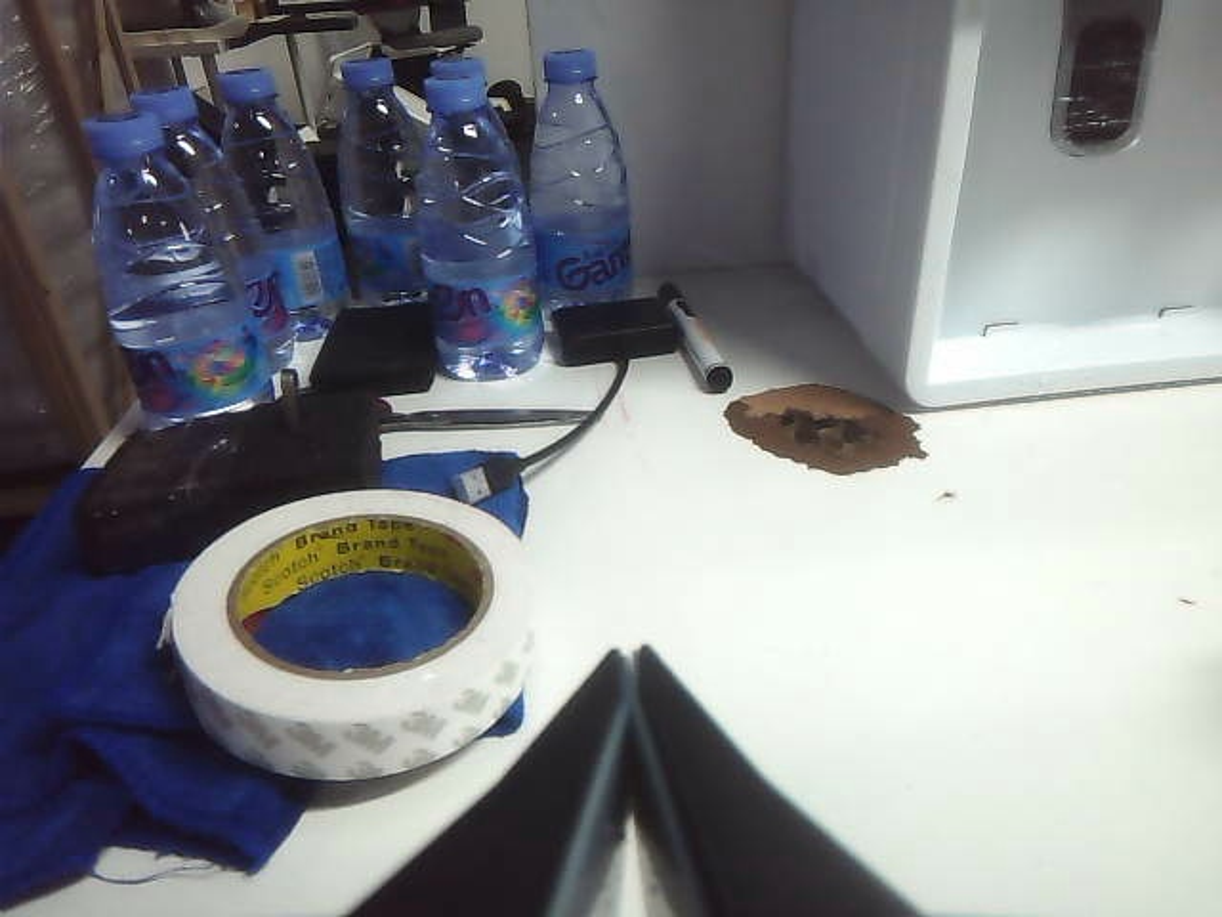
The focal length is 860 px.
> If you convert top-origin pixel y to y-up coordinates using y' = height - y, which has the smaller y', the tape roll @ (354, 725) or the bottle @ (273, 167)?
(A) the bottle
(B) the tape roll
B
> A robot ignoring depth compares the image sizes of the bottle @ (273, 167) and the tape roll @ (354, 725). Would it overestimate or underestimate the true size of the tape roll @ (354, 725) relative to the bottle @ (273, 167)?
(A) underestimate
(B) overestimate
B
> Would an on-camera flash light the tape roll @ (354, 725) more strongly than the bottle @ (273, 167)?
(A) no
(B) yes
B
